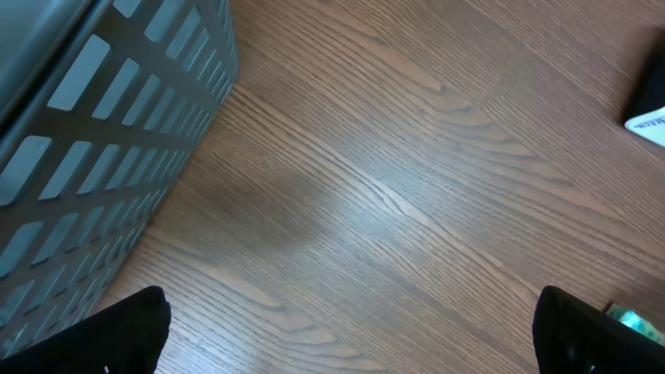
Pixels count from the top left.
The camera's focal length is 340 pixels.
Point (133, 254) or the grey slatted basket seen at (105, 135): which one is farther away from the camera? point (133, 254)
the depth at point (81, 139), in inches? 5.0 in.
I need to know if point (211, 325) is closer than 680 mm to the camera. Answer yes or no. Yes
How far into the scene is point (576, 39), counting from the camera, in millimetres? 366 mm or so.
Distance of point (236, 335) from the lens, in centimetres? 34.5 cm.
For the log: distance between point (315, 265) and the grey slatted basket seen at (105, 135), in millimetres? Somewhere around 244 mm.
